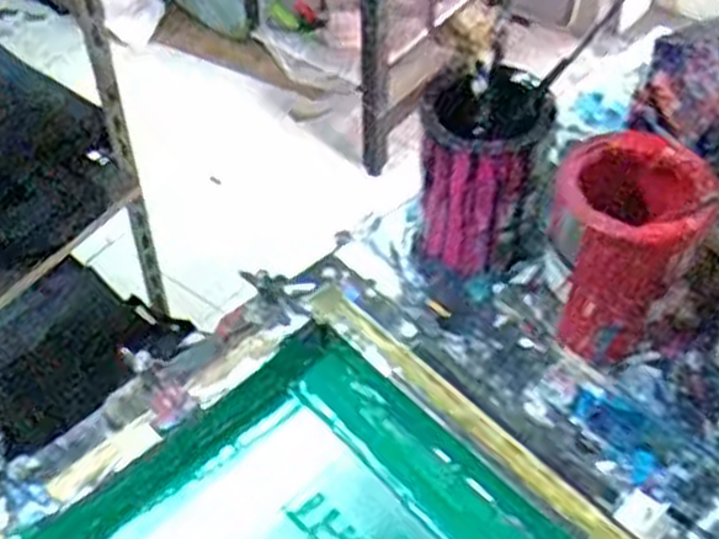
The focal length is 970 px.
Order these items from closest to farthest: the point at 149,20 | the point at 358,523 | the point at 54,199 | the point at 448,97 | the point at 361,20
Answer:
the point at 358,523 < the point at 448,97 < the point at 54,199 < the point at 361,20 < the point at 149,20

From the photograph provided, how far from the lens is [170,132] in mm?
2114

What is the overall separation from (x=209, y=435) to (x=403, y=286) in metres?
0.217

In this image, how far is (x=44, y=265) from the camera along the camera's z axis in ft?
4.744

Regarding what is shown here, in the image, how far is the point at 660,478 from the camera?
71.7 centimetres

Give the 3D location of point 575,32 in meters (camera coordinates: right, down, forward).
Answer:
(0.525, -0.576, 2.367)

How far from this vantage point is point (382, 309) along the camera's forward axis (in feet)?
2.702

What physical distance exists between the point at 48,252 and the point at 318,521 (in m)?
0.893

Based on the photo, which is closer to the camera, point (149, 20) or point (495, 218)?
point (495, 218)

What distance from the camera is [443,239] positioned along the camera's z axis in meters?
0.836

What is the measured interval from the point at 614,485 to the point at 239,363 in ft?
0.963

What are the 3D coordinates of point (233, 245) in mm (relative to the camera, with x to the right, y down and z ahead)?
(-282, -54, 2160)

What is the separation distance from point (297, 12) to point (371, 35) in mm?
247

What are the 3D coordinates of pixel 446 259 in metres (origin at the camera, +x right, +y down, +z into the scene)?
(0.076, -0.009, 0.847)

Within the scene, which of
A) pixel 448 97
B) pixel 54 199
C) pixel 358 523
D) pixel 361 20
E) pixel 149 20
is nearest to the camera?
pixel 358 523

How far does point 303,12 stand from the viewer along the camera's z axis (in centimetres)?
205.6

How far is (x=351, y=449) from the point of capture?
740 mm

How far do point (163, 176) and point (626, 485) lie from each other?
5.239 ft

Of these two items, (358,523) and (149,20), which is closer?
(358,523)

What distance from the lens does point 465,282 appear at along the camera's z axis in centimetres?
84.1

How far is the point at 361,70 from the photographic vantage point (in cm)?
192.1

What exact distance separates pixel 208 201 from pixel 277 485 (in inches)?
58.79

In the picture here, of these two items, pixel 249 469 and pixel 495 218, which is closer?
pixel 249 469
